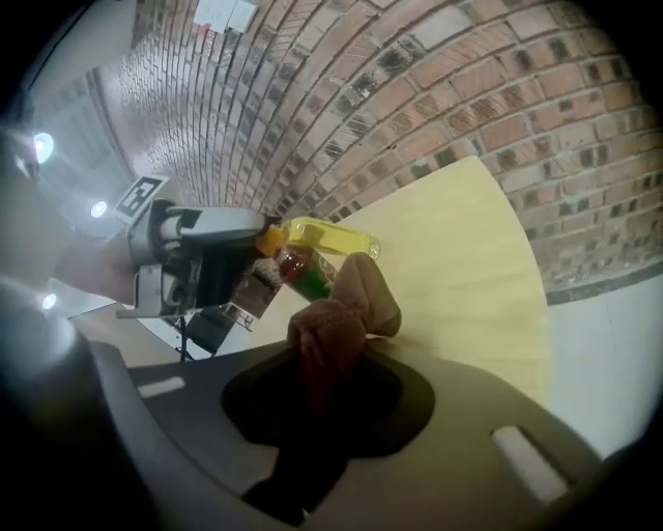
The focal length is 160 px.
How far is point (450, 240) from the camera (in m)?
0.169
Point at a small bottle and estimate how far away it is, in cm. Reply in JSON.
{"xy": [305, 270], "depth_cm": 16.3}
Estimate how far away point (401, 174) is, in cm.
36.5
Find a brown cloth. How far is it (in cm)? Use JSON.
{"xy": [329, 331], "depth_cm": 8.2}
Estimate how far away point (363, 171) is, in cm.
40.8
